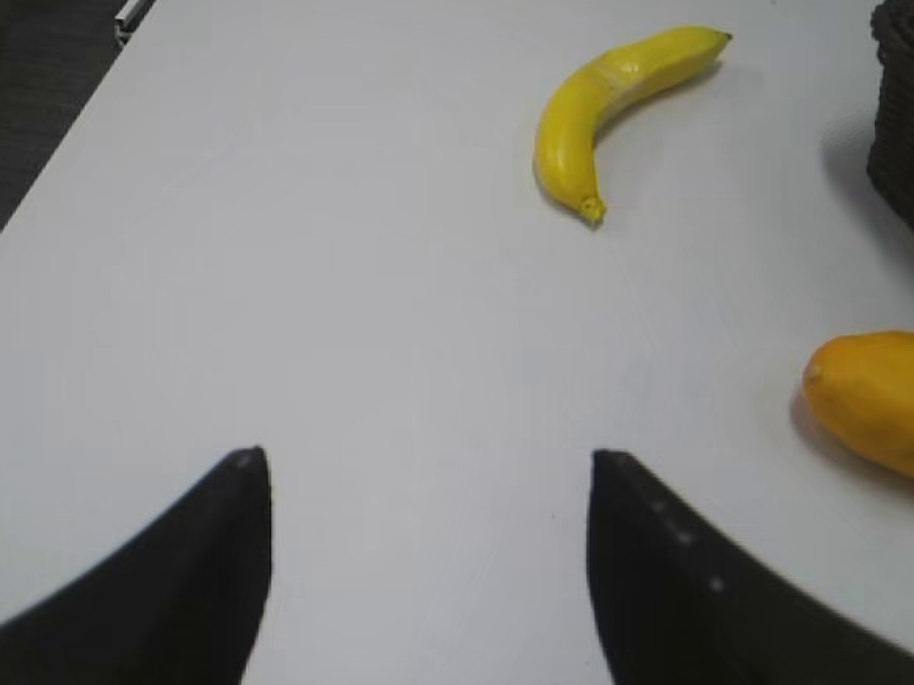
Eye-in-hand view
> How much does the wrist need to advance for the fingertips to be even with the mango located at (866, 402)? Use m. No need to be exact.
0.19 metres
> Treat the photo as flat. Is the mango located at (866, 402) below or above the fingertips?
above
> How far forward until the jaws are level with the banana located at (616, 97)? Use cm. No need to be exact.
38 centimetres
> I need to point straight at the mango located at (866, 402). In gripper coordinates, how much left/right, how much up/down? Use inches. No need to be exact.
right: 7 inches, then down: 3 inches
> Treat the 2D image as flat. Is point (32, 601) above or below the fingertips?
below
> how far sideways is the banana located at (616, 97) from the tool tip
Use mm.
right: 118 millimetres
